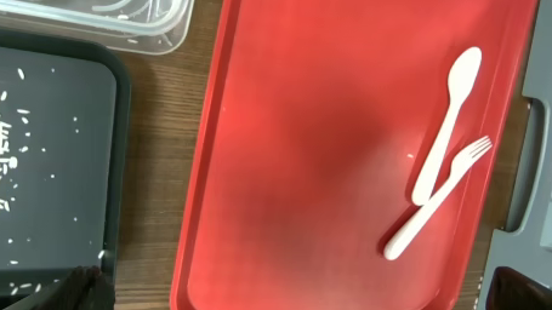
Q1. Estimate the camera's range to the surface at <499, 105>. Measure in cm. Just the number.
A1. 38.6

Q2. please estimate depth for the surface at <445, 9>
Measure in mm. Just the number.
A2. 350

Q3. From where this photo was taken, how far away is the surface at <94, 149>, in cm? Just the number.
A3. 27.5

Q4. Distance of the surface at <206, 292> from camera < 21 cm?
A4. no

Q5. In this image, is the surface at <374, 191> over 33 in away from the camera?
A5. no

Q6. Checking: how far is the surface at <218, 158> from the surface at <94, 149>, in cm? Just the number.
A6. 8.6

